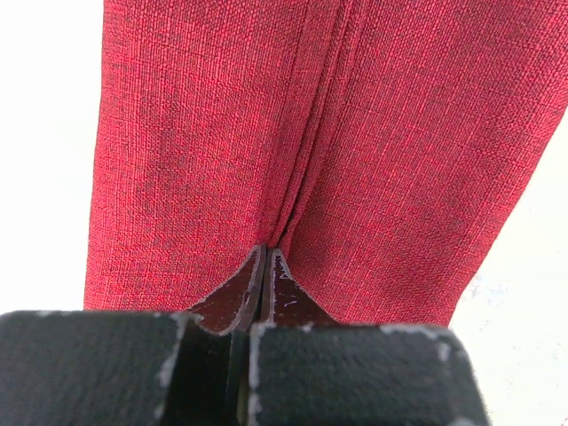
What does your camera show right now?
A dark two-fingered gripper is at a fold in a piece of red woven fabric, against a white background.
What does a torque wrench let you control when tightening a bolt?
How much torque is applied
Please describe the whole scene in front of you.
A piece of red woven cloth runs down the picture, with a fold or crease near its middle. The tips of a dark gripper come up from the bottom edge and meet at the crease. The background around the cloth is a bright, mostly plain white.
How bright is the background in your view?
Very bright, nearly washed out
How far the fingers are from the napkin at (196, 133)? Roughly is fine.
about 0.06 m
